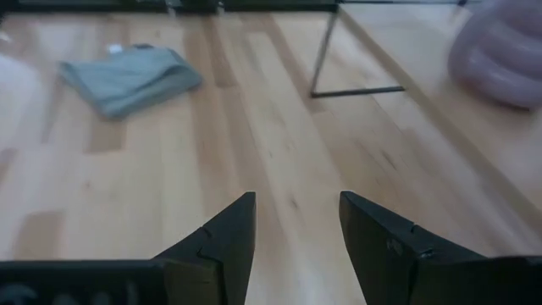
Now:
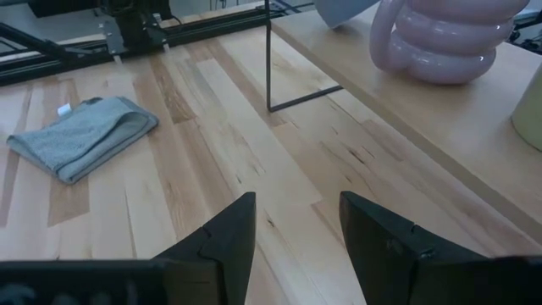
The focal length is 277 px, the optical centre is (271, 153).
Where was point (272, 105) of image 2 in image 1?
[316, 91]
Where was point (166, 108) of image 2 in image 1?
[211, 69]
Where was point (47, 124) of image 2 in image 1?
[98, 59]
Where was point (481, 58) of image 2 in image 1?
out of view
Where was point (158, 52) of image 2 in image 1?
[212, 14]
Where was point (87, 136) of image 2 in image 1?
[134, 79]
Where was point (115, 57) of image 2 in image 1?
[170, 9]
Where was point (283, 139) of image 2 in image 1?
[320, 126]
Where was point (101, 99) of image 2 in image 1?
[151, 47]
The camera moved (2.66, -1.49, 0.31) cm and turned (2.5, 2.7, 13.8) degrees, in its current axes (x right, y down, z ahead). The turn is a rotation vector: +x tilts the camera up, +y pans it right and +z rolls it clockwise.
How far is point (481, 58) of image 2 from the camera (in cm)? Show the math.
Same point in image 1: out of view, so can't triangulate
Depth by eye ≈ 22.4 cm
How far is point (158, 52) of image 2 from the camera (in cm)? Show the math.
Same point in image 1: (212, 14)
Lens distortion: small
With the camera's turn undone = (212, 14) rotated by (-2.5, -2.7, -13.8) degrees = (170, 46)
Parallax in x = 170 − 158 = 12 px
Pixels from centre = 170 − 271 = -101 px
Depth = (focal length × move right − pixels from centre × move ahead) ÷ parallax = (277 × 2.66 − (-101) × 0.31) ÷ 12 = (736.82 − (-31.31)) ÷ 12 = 768.13 ÷ 12 = 64.0 cm
